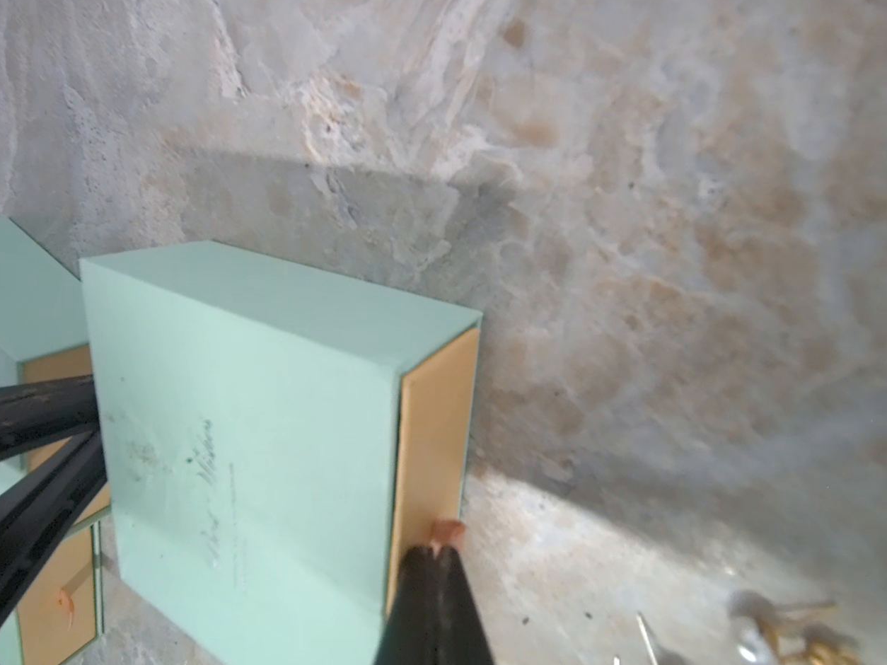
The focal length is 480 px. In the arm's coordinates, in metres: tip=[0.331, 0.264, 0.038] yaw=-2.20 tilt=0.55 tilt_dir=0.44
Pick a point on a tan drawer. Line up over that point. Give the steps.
Tan drawer: pixel (432, 438)
Going straight down, the gripper lands at: (490, 506)
Offset right in the image: about -0.003 m
Offset up in the image: about 0.026 m
Image right, in the arm's axes = (cos(yaw), sin(yaw)) = (cos(-2.20), sin(-2.20)) = (-0.589, -0.808)
Image up, in the arm's axes = (-sin(yaw), cos(yaw)) = (0.808, -0.589)
Move = offset right * image right + offset up * image up = -0.003 * (-0.589, -0.808) + 0.026 * (0.808, -0.589) = (0.023, -0.013) m
Target = tip + move = (0.331, 0.264) + (0.023, -0.013) = (0.354, 0.251) m
Length of the move = sqrt(0.023^2 + (-0.013)^2) = 0.026 m
Lined up already (within 0.02 m)? 0.026 >= 0.02, so no
